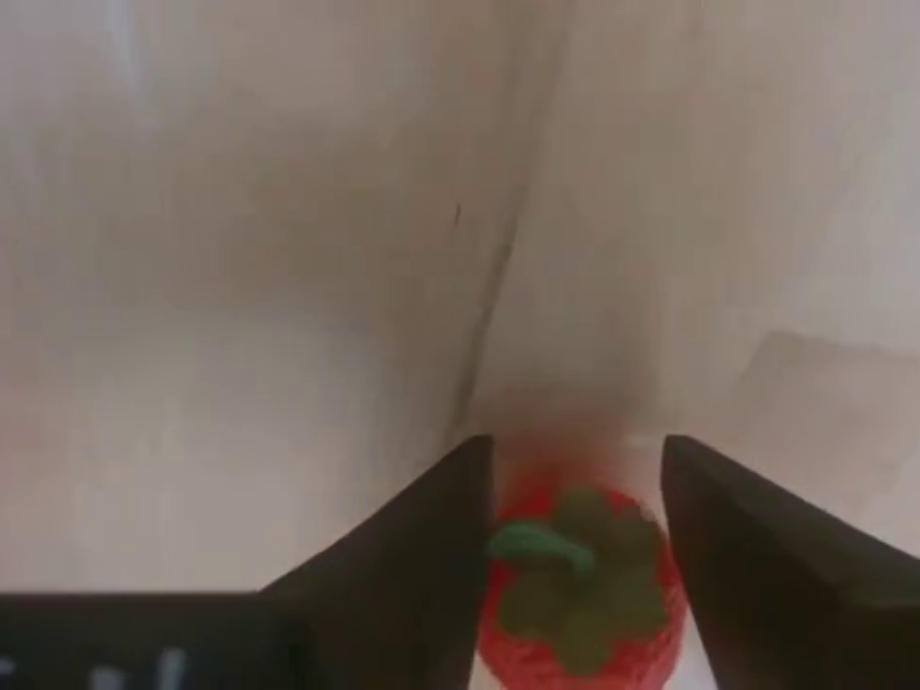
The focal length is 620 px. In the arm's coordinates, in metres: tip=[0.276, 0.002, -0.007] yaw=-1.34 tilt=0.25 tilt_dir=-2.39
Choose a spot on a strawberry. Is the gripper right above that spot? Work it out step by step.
Strawberry: pixel (585, 597)
Where the gripper would land: (589, 454)
Error right in the image ≈ -0.005 m
Error up in the image ≈ -0.007 m
Image right, in the arm's axes = (cos(yaw), sin(yaw)) = (cos(-1.34), sin(-1.34)) = (0.229, -0.973)
Image up, in the arm's axes = (-sin(yaw), cos(yaw)) = (0.973, 0.229)
Move = error right × image right + error up × image up = -0.005 × (0.229, -0.973) + (-0.007) × (0.973, 0.229) = (-0.008, 0.003) m
New position = tip + move = (0.276, 0.002) + (-0.008, 0.003) = (0.268, 0.005) m
Length of the move = √((-0.008)² + 0.003²) = 0.009 m
Lined up (within 0.02 m)? 0.009 < 0.02, so yes
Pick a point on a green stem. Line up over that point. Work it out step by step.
Green stem: pixel (522, 539)
Where the gripper would land: (589, 454)
Error right in the image ≈ -0.013 m
Error up in the image ≈ -0.001 m
Image right, in the arm's axes = (cos(yaw), sin(yaw)) = (cos(-1.34), sin(-1.34)) = (0.229, -0.973)
Image up, in the arm's axes = (-sin(yaw), cos(yaw)) = (0.973, 0.229)
Move = error right × image right + error up × image up = -0.013 × (0.229, -0.973) + (-0.001) × (0.973, 0.229) = (-0.004, 0.012) m
New position = tip + move = (0.276, 0.002) + (-0.004, 0.012) = (0.272, 0.014) m
Length of the move = √((-0.004)² + 0.012²) = 0.013 m
Lined up before moving (within 0.02 m)? 0.013 < 0.02, so yes
